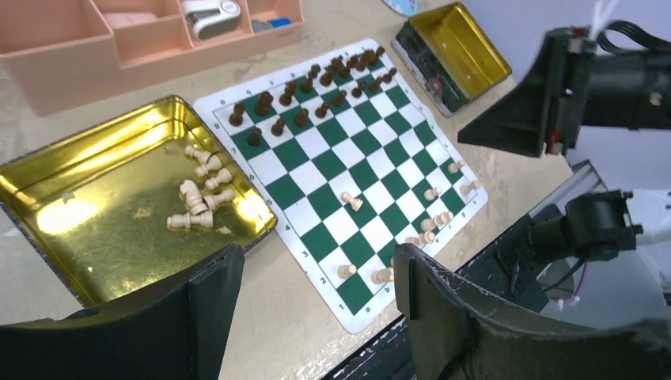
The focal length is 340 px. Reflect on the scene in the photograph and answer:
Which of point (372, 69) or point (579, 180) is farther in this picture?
point (579, 180)

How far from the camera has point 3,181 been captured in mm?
268

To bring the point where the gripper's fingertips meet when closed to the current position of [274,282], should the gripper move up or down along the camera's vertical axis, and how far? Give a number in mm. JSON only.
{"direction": "down", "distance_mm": 73}

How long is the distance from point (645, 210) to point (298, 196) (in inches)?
17.06

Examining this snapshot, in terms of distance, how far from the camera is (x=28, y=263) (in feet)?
0.955

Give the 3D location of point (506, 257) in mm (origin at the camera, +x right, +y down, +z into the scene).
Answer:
(253, 99, 518)

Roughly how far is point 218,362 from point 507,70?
2.229 feet

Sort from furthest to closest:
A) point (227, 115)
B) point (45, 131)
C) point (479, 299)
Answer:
point (227, 115)
point (45, 131)
point (479, 299)

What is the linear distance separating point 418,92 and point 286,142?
0.268 m

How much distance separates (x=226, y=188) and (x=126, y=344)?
328 millimetres

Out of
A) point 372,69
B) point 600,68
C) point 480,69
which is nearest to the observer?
point 600,68

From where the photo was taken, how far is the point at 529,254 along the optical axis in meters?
0.535

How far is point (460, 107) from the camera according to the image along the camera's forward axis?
21.89 inches

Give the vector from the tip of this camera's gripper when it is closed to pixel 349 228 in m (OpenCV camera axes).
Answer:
(0.019, 0.020, 0.285)

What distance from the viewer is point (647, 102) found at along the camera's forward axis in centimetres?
24.0

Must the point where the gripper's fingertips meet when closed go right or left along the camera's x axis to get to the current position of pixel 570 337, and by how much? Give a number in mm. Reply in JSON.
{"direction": "right", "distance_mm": 36}

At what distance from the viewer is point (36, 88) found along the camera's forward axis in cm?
30.1

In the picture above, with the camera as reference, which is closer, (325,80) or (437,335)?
(437,335)

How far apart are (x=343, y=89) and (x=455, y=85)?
0.602 feet

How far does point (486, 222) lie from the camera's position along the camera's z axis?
542mm

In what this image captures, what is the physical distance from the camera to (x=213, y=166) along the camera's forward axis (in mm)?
369

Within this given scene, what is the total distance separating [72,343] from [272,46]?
47.7cm

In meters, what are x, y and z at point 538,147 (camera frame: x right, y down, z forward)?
(0.169, -0.039, 0.289)

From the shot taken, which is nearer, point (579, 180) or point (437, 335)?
point (437, 335)

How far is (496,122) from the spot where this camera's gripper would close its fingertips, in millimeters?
237

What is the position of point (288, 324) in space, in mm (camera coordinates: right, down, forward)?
(-56, 141, 365)

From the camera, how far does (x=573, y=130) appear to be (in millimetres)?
263
